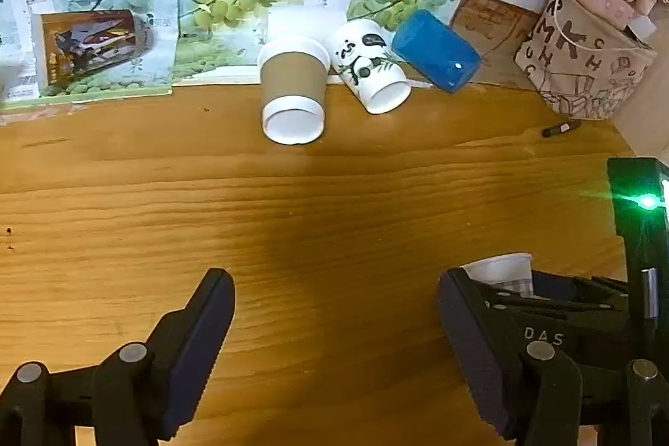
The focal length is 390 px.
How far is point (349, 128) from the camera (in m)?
0.378
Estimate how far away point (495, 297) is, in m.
0.205
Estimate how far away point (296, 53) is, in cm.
33.0
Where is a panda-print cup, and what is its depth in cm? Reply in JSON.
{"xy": [364, 62], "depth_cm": 36.9}
